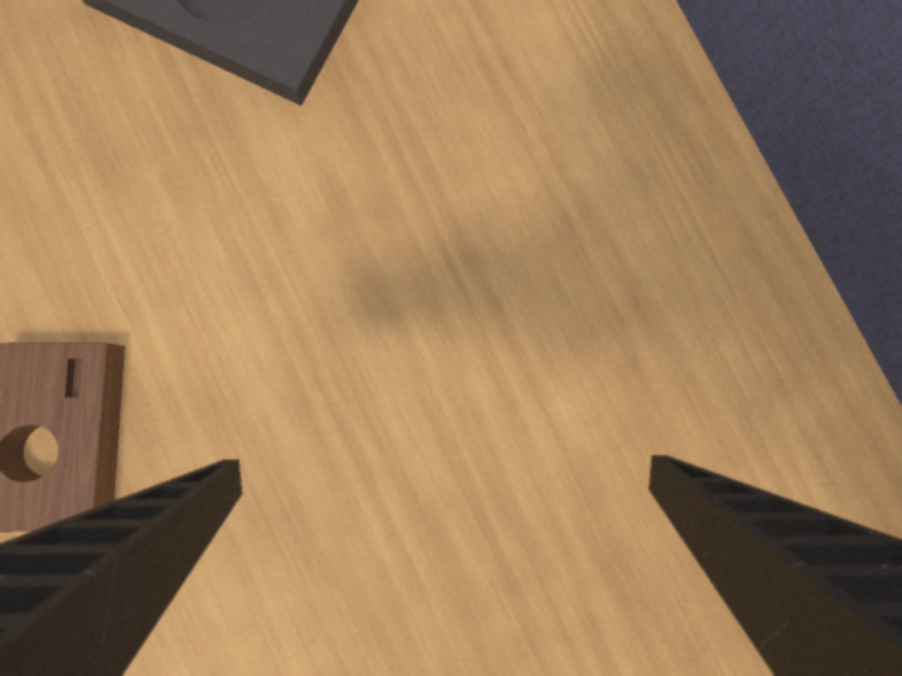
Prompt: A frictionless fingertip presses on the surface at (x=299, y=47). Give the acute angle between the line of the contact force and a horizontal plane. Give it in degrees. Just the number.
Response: 90

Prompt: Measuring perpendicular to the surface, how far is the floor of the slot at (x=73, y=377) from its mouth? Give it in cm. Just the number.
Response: 0.4

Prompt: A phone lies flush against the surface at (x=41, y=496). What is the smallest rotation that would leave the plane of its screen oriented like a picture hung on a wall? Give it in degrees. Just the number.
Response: 90

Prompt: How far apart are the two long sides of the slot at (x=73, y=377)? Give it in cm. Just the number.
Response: 0.5

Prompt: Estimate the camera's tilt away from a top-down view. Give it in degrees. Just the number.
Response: 10

